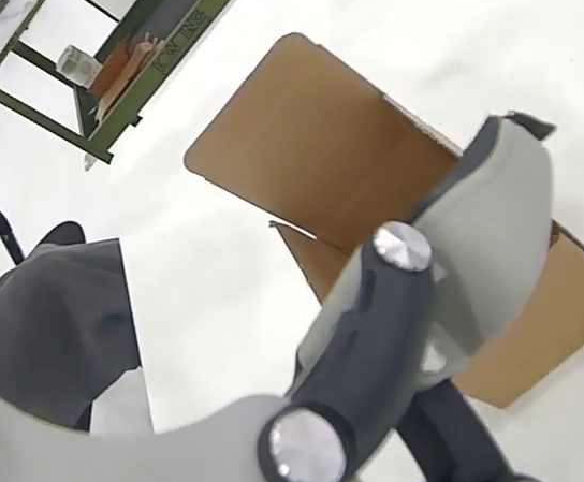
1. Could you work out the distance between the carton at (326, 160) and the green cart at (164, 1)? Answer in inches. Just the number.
42
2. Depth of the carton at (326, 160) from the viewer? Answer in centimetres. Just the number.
26
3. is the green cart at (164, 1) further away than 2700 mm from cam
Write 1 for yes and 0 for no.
0
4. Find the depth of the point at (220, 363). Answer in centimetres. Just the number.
43
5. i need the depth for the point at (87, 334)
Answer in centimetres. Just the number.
66
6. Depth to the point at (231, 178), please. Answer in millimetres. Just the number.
241
